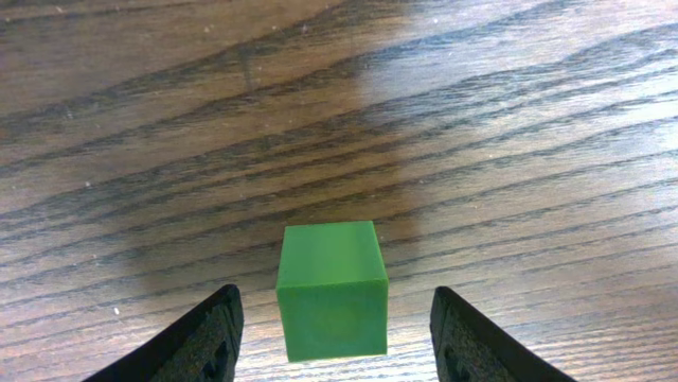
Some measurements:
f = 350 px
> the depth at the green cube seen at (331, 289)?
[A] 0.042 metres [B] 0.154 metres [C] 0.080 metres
[C] 0.080 metres
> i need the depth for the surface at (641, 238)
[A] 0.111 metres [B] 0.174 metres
[A] 0.111 metres
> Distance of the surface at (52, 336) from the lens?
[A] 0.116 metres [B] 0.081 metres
[A] 0.116 metres
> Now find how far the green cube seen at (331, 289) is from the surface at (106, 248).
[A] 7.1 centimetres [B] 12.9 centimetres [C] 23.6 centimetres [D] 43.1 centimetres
[A] 7.1 centimetres
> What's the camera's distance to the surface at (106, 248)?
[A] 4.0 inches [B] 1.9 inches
[A] 4.0 inches
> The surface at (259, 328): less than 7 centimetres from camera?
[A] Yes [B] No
[B] No
